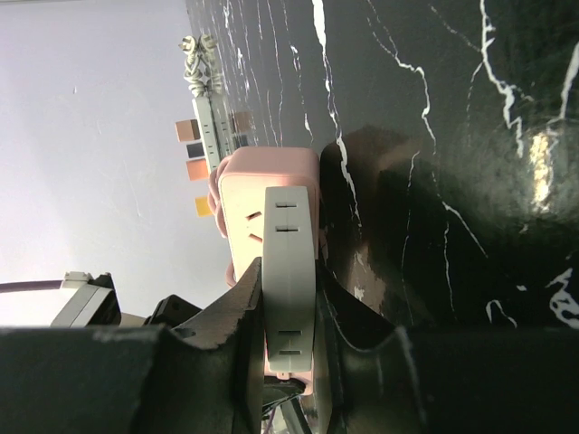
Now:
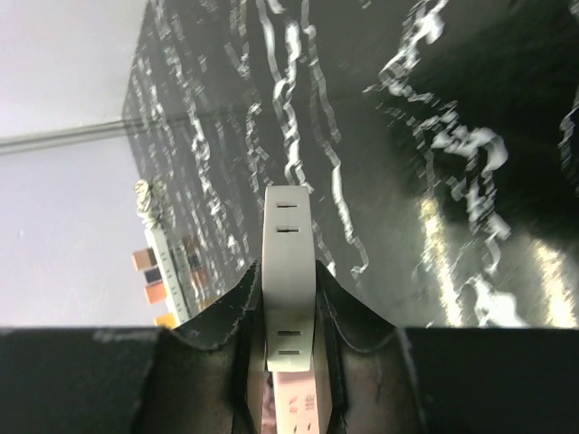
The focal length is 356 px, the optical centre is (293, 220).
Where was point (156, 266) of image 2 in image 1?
[199, 140]
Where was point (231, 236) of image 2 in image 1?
[237, 47]
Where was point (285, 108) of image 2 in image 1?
out of view
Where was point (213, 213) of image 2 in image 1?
[226, 26]
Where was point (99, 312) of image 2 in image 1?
[145, 184]
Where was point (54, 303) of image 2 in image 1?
[104, 167]
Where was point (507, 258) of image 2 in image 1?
out of view
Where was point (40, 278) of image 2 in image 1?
[92, 140]
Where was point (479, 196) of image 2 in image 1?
out of view
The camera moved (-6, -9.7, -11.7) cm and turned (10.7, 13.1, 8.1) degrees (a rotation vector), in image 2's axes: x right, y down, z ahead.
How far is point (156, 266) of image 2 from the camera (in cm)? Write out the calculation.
In image 1: (199, 140)
Lens distortion: small
Corrected for the turn = (199, 140) rotated by (-10.7, -13.1, -8.1) degrees = (101, 225)
Shift in x = 101 - 156 = -55 px
Pixels from centre = 101 - 293 = -192 px
Depth = (focal length * move right - pixels from centre * move ahead) / shift = (356 * (-6) - (-192) * (-11.7)) / (-55) = (-2136 - 2246.4) / (-55) = -4382.4 / (-55) = 79.7 cm
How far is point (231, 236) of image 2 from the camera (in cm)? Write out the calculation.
In image 1: (237, 47)
Lens distortion: small
Corrected for the turn = (237, 47) rotated by (-10.7, -13.1, -8.1) degrees = (136, 129)
Shift in y = 129 - 236 = -107 px
Pixels from centre = 129 - 220 = -91 px
Depth = (focal length * move down - pixels from centre * move ahead) / shift = (356 * (-9.7) - (-91) * (-11.7)) / (-107) = (-3453.2 - 1064.7) / (-107) = -4517.9 / (-107) = 42.2 cm
